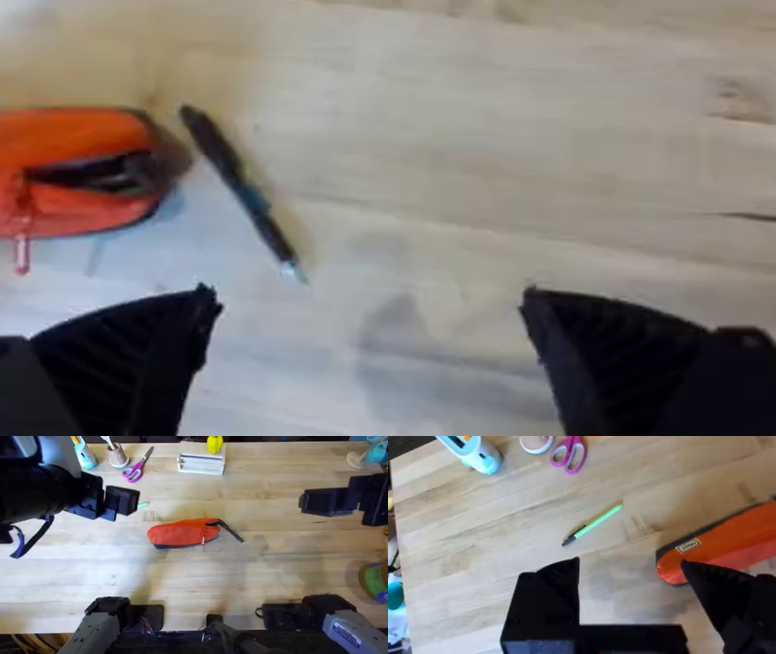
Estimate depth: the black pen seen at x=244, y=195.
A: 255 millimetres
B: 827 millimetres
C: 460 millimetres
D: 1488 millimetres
C
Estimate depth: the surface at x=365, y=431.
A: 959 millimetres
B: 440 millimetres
B
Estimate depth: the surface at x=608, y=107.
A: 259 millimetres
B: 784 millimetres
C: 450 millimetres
C
